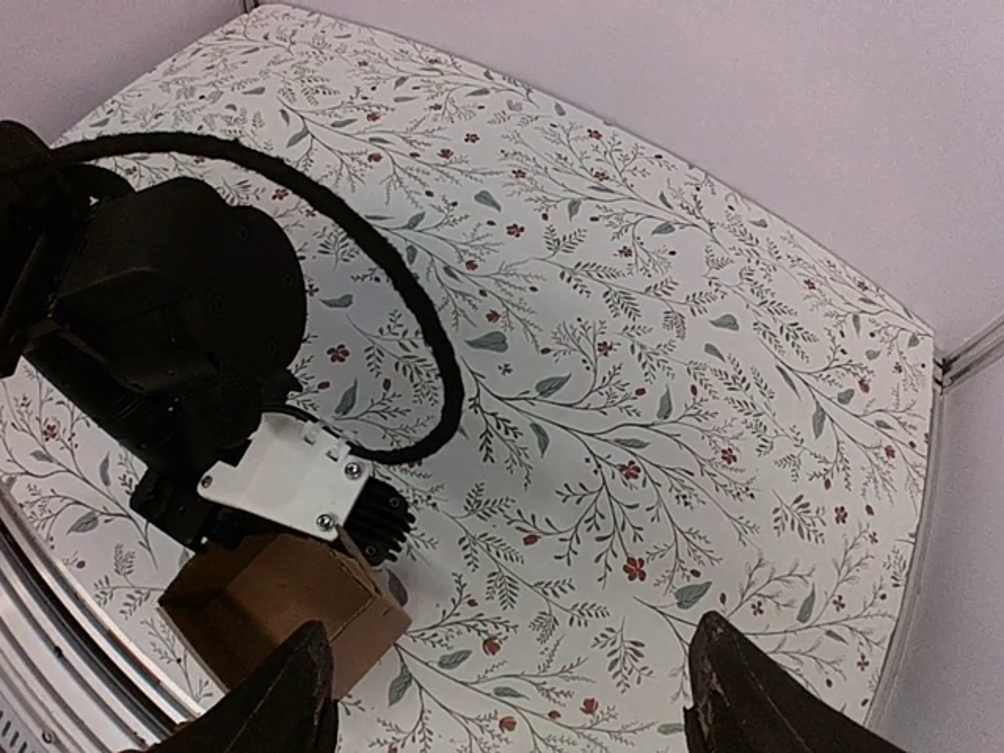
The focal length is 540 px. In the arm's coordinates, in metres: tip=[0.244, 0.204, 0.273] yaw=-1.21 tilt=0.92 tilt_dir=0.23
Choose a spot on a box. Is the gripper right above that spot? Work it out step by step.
Box: pixel (236, 603)
Where the gripper would land: (442, 635)
Gap right in the image ≈ -0.144 m
Gap up in the image ≈ 0.010 m
Image right, in the arm's axes = (cos(yaw), sin(yaw)) = (cos(-1.21), sin(-1.21)) = (0.353, -0.936)
Image up, in the arm's axes = (-sin(yaw), cos(yaw)) = (0.936, 0.353)
Move = gap right × image right + gap up × image up = -0.144 × (0.353, -0.936) + 0.010 × (0.936, 0.353) = (-0.041, 0.138) m
New position = tip + move = (0.244, 0.204) + (-0.041, 0.138) = (0.203, 0.342) m
Distance to move = √((-0.041)² + 0.138²) = 0.144 m
Lined up (within 0.02 m)? 0.144 ≥ 0.02, so no
